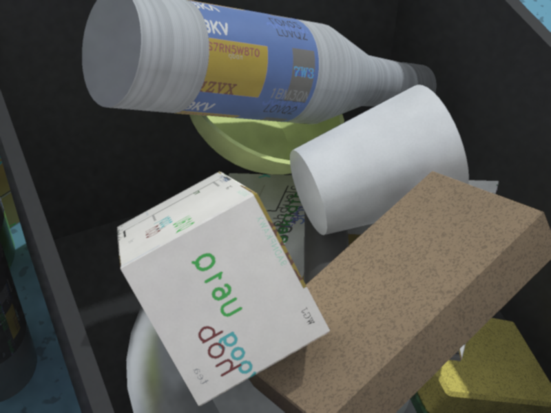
**Does the gap between the lens and the bottle at (232, 63) exceed 26 cm? Reply YES or NO.**
YES.

**What is the depth value of the cup at (376, 160) (cm)?**
Approx. 48.8 cm.

**Could you figure out which of the box at (217, 285) and point (71, 202) is farther away?**
Point (71, 202).

**Depth estimate for point (58, 102), please. Measure in cm.**
Approx. 60.9 cm.

**Assess if point (396, 227) is at a larger distance from the camera than point (96, 157). Reply YES or NO.**
NO.

**Compute the depth of point (521, 197) in camera coordinates. Measure in cm.**
Approx. 59.0 cm.

